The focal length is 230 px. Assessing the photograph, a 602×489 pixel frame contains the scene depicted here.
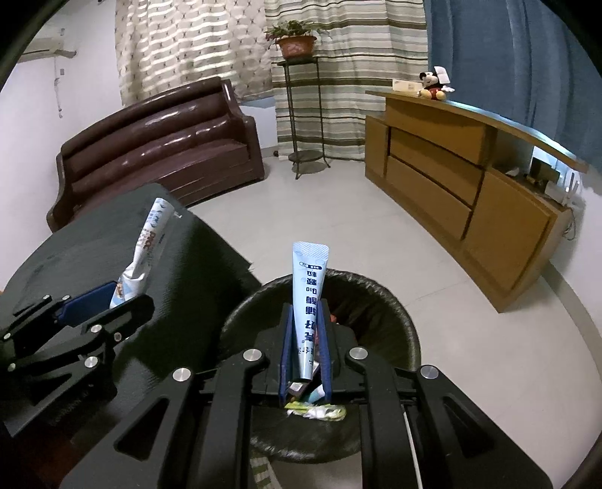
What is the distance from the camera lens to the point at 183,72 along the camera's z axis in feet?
4.556

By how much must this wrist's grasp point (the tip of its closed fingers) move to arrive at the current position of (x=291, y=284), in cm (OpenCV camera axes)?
(-1.9, 0.6, 18.4)

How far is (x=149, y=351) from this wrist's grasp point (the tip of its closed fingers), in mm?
122

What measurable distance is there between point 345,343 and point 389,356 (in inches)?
7.80

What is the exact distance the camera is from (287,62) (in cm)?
121.9

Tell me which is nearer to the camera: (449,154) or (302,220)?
(449,154)

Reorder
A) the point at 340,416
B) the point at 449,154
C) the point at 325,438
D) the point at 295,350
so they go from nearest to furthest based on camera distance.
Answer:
the point at 295,350 < the point at 325,438 < the point at 340,416 < the point at 449,154

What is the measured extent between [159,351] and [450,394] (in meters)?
0.180

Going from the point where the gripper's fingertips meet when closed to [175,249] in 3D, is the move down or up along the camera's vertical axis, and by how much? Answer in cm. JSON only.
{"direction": "up", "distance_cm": 4.0}

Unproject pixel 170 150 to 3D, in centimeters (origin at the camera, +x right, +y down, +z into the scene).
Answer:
(-113.7, -86.8, 157.8)

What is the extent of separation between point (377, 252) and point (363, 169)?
3.308ft

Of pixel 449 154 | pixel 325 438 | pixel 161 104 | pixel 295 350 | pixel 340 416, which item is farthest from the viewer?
pixel 161 104

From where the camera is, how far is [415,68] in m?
1.156

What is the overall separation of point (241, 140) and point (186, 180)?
0.516m

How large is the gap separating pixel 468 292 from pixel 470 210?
0.337m

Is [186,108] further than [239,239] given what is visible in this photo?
Yes

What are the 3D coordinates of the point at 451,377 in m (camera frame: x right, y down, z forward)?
(0.465, 0.394, 0.542)

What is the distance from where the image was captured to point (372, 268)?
963 millimetres

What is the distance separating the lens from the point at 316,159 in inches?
68.82

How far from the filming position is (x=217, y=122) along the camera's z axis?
1.696 m

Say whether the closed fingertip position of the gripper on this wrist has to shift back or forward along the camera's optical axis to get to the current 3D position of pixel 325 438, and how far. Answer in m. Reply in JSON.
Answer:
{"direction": "forward", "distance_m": 0.042}

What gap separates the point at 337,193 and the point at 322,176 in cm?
30.9

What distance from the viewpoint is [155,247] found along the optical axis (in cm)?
13.5

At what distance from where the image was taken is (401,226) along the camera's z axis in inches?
45.38

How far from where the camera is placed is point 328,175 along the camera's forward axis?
5.618 ft

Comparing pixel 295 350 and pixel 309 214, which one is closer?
pixel 295 350

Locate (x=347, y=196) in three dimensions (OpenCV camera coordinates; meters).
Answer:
(0.279, -0.367, 1.442)
